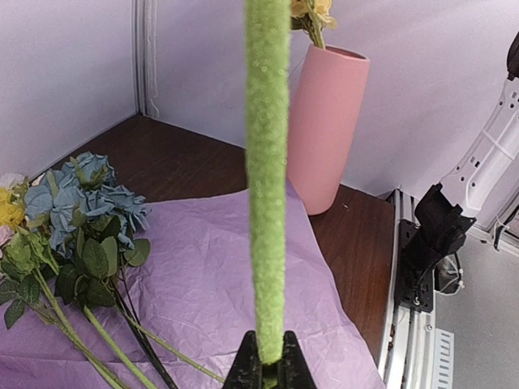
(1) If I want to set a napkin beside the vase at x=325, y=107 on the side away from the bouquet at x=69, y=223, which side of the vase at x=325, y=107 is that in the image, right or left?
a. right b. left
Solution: a. right
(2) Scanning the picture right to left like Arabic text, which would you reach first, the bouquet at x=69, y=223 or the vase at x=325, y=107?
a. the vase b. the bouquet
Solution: a. the vase
